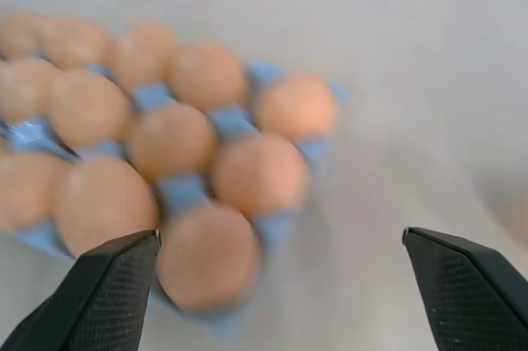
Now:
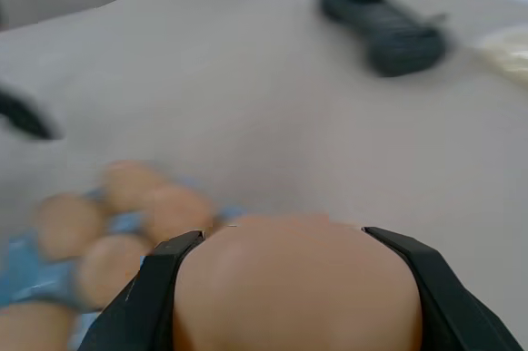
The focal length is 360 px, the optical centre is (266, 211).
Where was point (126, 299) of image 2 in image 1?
on the gripper
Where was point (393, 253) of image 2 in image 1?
on the gripper
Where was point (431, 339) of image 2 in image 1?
on the gripper
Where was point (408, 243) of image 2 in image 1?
on the gripper
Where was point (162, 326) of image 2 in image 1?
on the gripper
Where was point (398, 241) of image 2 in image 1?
on the gripper
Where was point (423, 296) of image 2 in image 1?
on the gripper
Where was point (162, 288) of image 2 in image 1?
on the gripper
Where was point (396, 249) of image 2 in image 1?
on the gripper
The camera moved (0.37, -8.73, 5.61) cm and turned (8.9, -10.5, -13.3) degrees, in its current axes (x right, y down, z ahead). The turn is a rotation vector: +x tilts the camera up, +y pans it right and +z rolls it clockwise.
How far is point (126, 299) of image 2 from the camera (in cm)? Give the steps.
In image 1: it moves with the camera, so can't triangulate
Estimated depth ≈ 6.4 cm
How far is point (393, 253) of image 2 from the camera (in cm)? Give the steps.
In image 1: it moves with the camera, so can't triangulate
Estimated depth ≈ 7.2 cm
